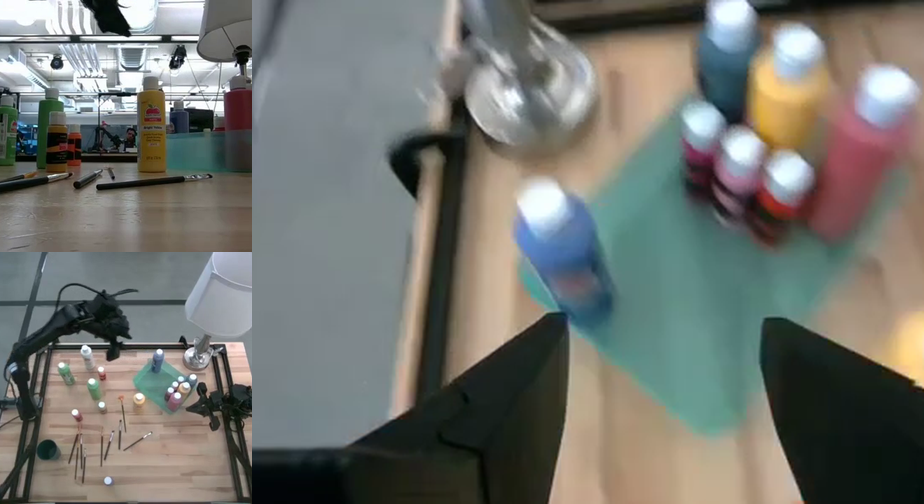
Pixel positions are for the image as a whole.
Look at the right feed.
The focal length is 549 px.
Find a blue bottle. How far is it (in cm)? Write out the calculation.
Location: (563, 250)
Endpoints: (531, 265), (596, 240)
Apparent span = sqrt((596 - 531)^2 + (265 - 240)^2) = 70 px
Real span: about 4.4 cm
Distance from the camera = focal length * real span / apparent span = 549 * 4.4 / 70 = 34.5 cm
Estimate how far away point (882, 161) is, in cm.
35.5
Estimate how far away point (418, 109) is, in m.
1.679
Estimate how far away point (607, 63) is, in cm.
57.3
